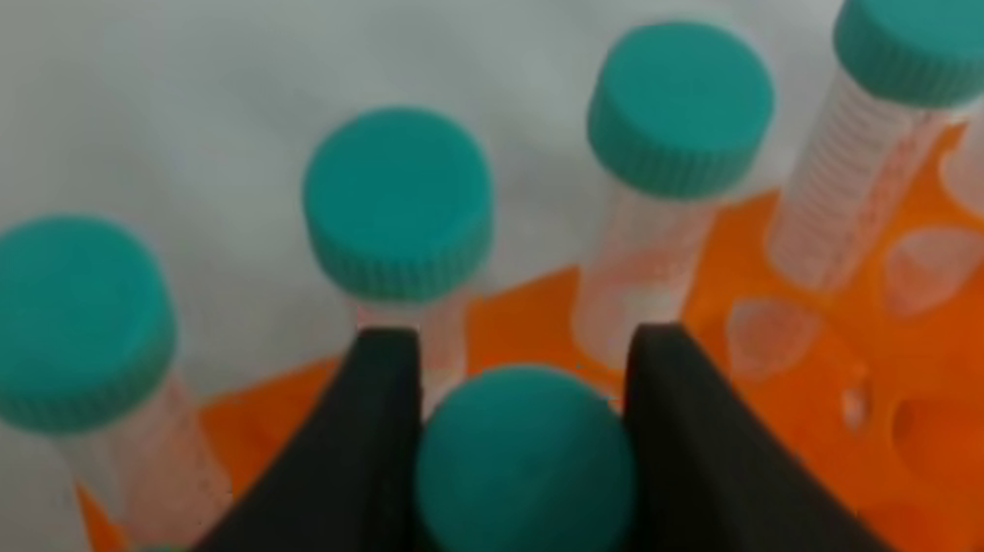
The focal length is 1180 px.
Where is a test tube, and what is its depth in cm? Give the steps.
Position in the image: (526, 474)
Edge pixels: (416, 475), (633, 475)
Span in the image = 633 - 416 = 217 px
Physical span ~ 1.8 cm
Depth = focal length * physical span / span in the image = 1180 * 1.8 / 217 = 9.8 cm
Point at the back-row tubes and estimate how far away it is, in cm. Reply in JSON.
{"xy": [680, 106], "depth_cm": 14.2}
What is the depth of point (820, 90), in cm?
30.5
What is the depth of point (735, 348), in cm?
20.1
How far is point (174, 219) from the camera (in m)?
0.28
